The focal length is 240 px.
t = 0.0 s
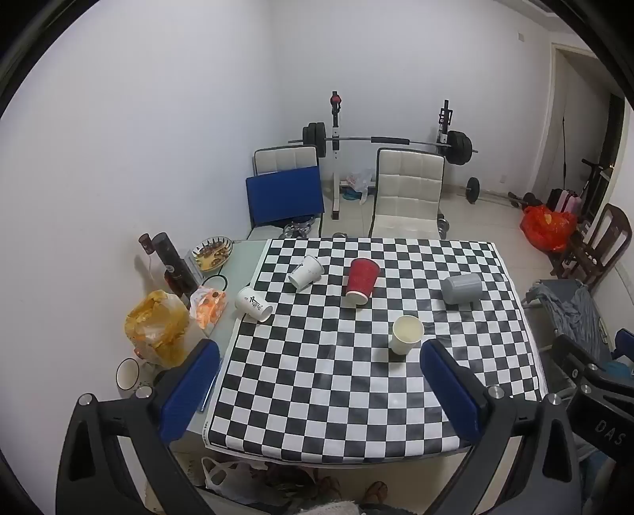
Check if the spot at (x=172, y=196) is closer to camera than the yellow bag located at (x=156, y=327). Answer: no
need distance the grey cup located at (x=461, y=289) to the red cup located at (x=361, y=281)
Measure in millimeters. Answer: ~293 mm
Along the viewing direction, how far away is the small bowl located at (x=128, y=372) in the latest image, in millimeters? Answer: ~478 mm
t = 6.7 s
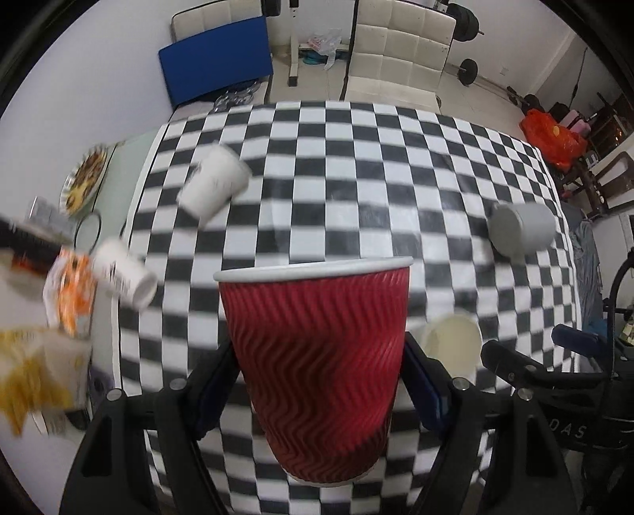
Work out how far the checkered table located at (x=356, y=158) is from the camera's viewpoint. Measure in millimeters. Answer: ~373 mm
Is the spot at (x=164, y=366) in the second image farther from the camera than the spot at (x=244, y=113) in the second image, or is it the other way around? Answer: the spot at (x=244, y=113) in the second image
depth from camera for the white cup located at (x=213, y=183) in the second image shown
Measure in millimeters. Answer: ~324 mm
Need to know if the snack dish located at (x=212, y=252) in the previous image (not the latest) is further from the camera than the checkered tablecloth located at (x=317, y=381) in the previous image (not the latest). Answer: yes
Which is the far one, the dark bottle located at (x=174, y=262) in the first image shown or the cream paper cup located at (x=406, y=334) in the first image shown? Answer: the dark bottle
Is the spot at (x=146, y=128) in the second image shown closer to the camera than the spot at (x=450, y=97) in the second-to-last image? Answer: yes
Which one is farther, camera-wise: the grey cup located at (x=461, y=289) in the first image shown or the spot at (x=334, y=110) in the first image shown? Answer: the spot at (x=334, y=110) in the first image shown
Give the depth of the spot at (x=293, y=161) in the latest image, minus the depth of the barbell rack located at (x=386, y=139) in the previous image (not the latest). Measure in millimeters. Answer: -1465 mm
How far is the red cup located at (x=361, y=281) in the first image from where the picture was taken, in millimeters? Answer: ~660 mm
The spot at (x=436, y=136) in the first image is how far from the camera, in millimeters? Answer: ~1948 mm
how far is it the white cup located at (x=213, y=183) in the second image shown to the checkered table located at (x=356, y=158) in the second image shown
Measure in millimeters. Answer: ~232 mm
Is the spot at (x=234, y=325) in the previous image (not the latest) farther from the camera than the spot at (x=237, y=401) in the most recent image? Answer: yes
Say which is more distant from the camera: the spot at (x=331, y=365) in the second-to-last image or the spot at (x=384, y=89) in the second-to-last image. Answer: the spot at (x=384, y=89) in the second-to-last image
